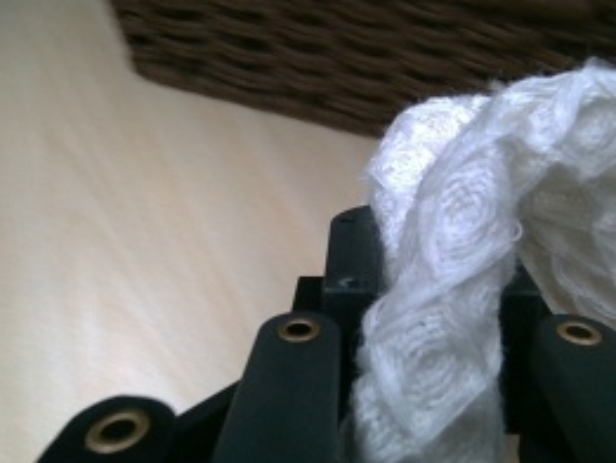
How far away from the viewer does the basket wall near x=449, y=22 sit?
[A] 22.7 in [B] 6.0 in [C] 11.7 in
B
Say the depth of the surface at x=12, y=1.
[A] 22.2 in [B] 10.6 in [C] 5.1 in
B
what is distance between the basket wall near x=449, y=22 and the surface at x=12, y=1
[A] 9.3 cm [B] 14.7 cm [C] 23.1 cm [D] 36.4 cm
C
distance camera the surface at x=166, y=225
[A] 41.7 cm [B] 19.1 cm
B
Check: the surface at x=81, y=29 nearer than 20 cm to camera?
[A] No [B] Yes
A
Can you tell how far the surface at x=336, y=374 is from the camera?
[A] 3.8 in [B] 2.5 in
B
